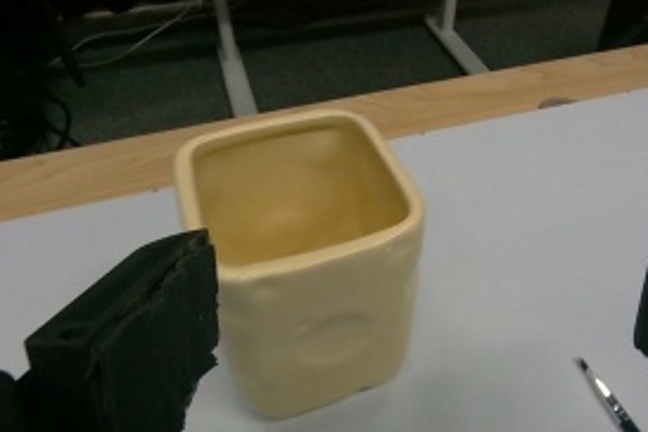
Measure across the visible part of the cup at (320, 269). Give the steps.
Actual size ≈ 12.7 cm
Opposite edges: (273, 120), (358, 390)
Size in the image = √((358 - 273)² + (390 - 120)²) = 283 px
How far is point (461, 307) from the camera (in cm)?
29.2
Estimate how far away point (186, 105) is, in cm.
153.2
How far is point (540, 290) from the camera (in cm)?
30.1
